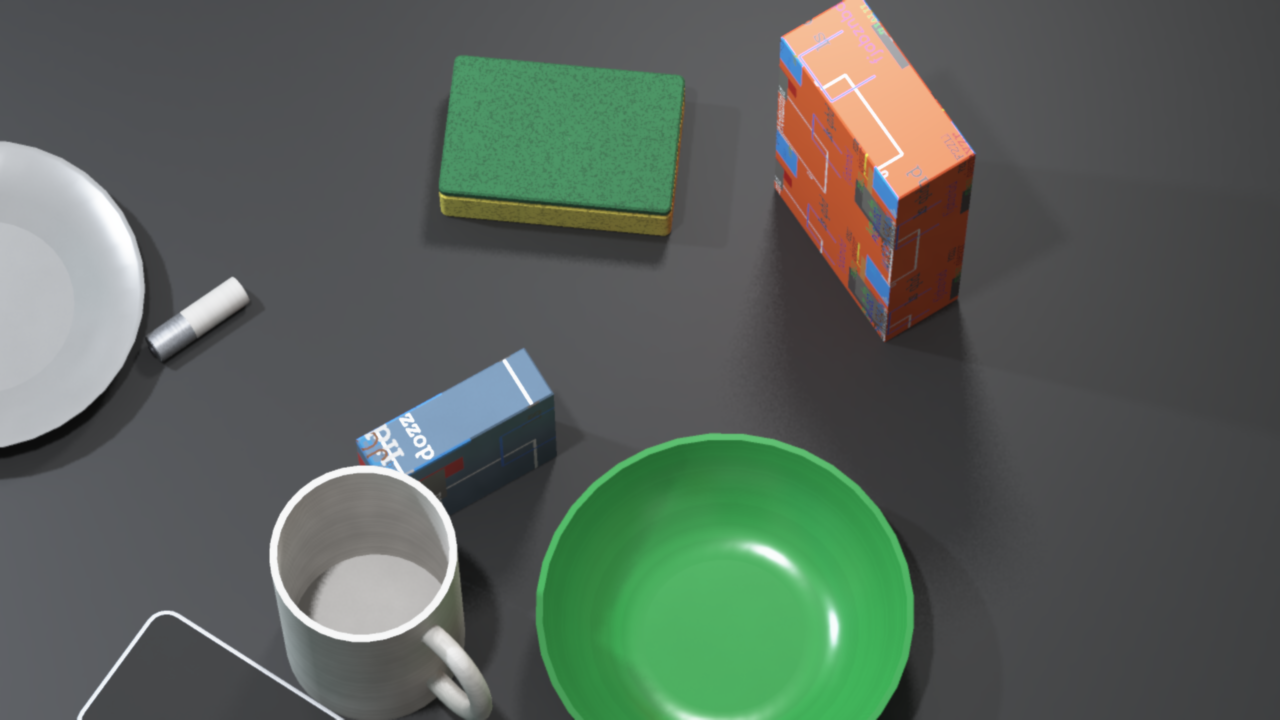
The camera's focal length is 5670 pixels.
Tell me the distance between the camera and the sponge located at (x=562, y=145). Use a full sentence.
Answer: The sponge located at (x=562, y=145) has a depth from the camera of 2.64m.
How far does the camera sit from the battery located at (x=197, y=319)? Use a full sentence.
Answer: Looking through the camera, the battery located at (x=197, y=319) is about 2.62m away.
Tell me how far into the scene the mug located at (x=373, y=597) sits, measured from the camera. Use a full sentence.
Answer: The image puts the mug located at (x=373, y=597) at a depth of 2.58m.
Please report the distance between the lens and the box located at (x=471, y=434). Use a full sentence.
Answer: From where the picture was taken, the box located at (x=471, y=434) is about 2.53m away.
What depth would a depth sensor at the camera report for pixel (x=947, y=511)? Use a full sentence.
Answer: The distance between the lens and pixel (x=947, y=511) is 2.60m.
Can you tell how far pixel (x=642, y=22) is from the camera? Use a full sentence.
Answer: Seen from the camera, pixel (x=642, y=22) lies at a depth of 2.69m.
Camera-to-pixel (x=694, y=593) range? Use a full sentence.
Answer: Pixel (x=694, y=593) appears at a camera distance of 2.58m.
Q: distance between the sponge located at (x=562, y=145) and the battery located at (x=197, y=319)? Use a full sentence.
Answer: The distance from the sponge located at (x=562, y=145) to the battery located at (x=197, y=319) is 0.19m.
